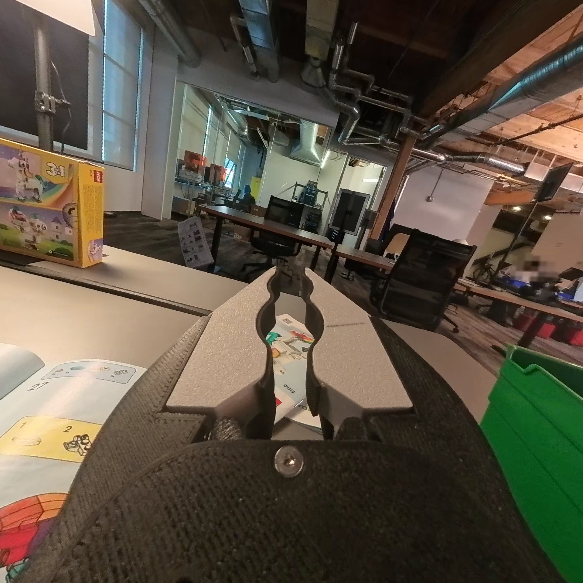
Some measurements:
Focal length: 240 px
Prompt: At what distance from the camera does the grey table at (x=79, y=309) appear? Write numbers in words.
Response: twenty-six centimetres

Prompt: What's the 3D distance pixel (x=535, y=97) to the grey table at (x=79, y=309)? Write numbers in words.
Response: four hundred seven centimetres

Prompt: Pixel (x=535, y=97) — depth? Write numbers in words.
Response: two hundred fifty-one centimetres

Prompt: Which is closest to the camera between pixel (x=421, y=251) and pixel (x=185, y=421)?
Response: pixel (x=185, y=421)

Prompt: Is pixel (x=467, y=116) in front of pixel (x=39, y=109), as seen from the camera?
Response: nope

Prompt: Is the gap between the camera and pixel (x=84, y=154) smaller than 200 centimetres?
Response: nope

Prompt: camera to pixel (x=571, y=25) distance pls
Write numbers in words.
Response: two hundred twenty-eight centimetres

Prompt: Kindly provide the distance between pixel (x=467, y=116) and pixel (x=421, y=251). Write numbers in words.
Response: three hundred eight centimetres

